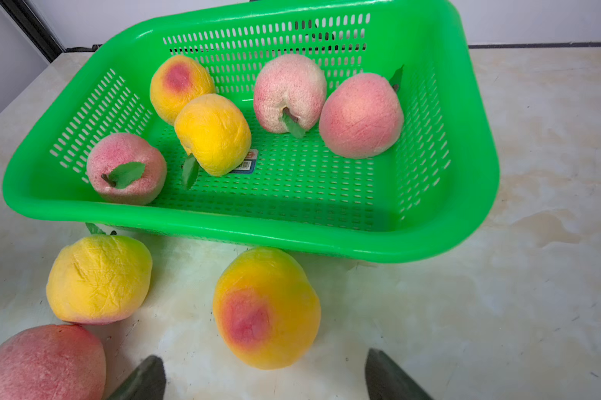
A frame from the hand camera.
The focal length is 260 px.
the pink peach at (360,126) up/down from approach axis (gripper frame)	up by 5.7 centimetres
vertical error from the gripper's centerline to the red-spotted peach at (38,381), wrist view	down by 7.5 centimetres
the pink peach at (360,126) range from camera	22.9 centimetres
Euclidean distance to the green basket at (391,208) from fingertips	19.9 centimetres
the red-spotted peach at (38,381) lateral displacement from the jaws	left by 14.9 centimetres
